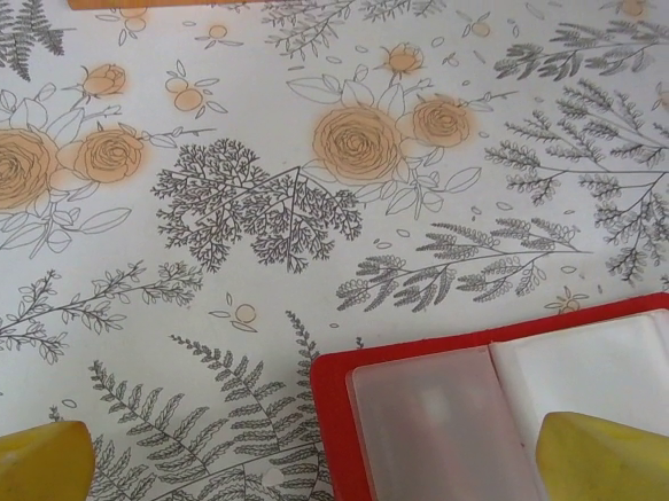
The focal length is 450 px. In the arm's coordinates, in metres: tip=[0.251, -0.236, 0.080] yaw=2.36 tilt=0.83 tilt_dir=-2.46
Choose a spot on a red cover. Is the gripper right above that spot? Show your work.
Red cover: at (331, 369)
Going straight down, the gripper lands at: (293, 444)
Offset right in the picture ≈ 0.012 m
Offset up in the picture ≈ 0.025 m
Picture right, in the arm's axes = (cos(yaw), sin(yaw)) = (cos(2.36), sin(2.36)) = (-0.710, 0.704)
Picture up, in the arm's axes = (-sin(yaw), cos(yaw)) = (-0.704, -0.710)
Move = offset right * picture right + offset up * picture up = 0.012 * (-0.710, 0.704) + 0.025 * (-0.704, -0.710) = (-0.026, -0.009) m
Target = tip + move = (0.251, -0.236) + (-0.026, -0.009) = (0.225, -0.245) m
Length of the move = sqrt((-0.026)^2 + (-0.009)^2) = 0.028 m
Lined up (within 0.02 m)? 0.028 >= 0.02, so no
